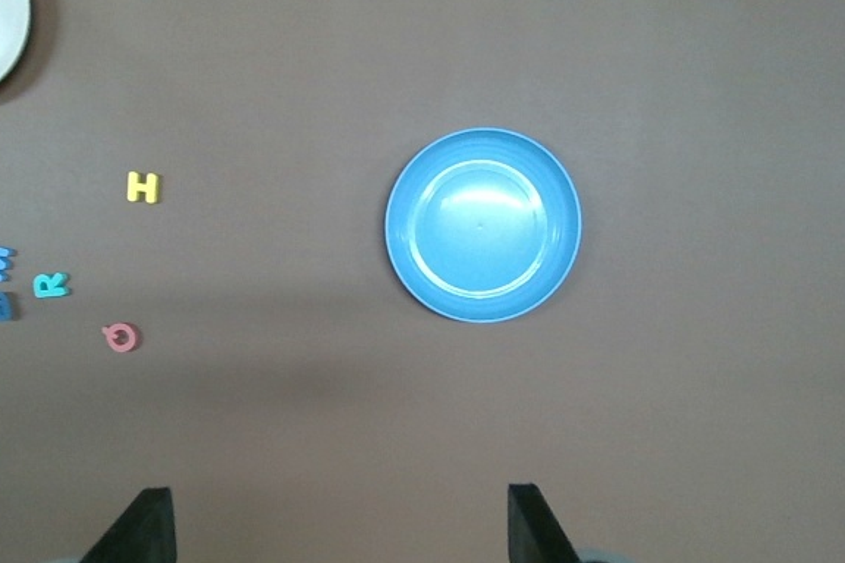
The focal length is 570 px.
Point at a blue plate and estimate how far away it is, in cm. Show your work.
Location: (483, 210)
Edges: (386, 225), (580, 225)
Size in pixels = 580 − 386 = 194 px
Real size ≈ 19.6 cm
Distance from the camera = focal length × real size / size in pixels = 570 × 19.6 / 194 = 57.6 cm
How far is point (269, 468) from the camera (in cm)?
63.9
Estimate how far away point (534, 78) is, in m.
0.580
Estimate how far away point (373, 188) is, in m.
0.600
